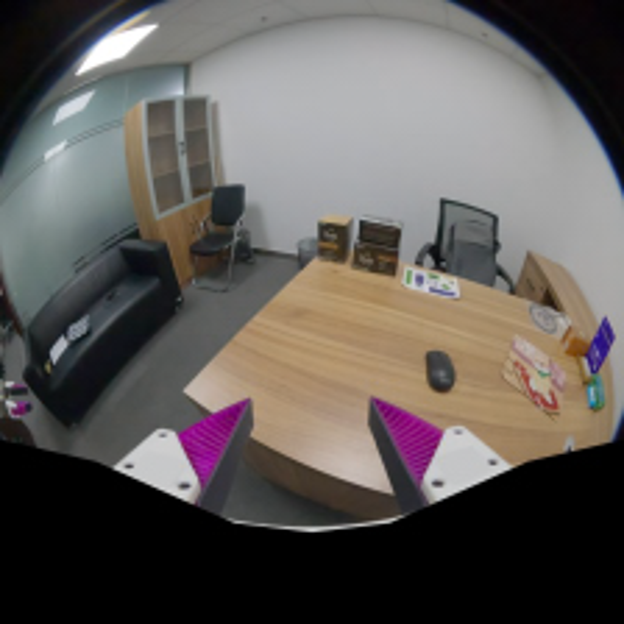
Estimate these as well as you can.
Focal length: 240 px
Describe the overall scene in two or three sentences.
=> This is an office with a large wooden desk holding a computer mouse, boxes and some papers. A black sofa sits along a glass wall on the left, with a tall cabinet and a chair near the corner. Two gripper fingers with magenta ribbed pads show at the bottom of the view.
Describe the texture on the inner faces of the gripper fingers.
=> They have magenta surfaces with parallel ridges.
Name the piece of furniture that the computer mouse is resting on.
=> The wooden desk
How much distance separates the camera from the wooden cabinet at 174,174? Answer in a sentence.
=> Its depth is about 150.1 cm.
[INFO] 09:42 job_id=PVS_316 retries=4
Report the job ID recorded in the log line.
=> PVS_316
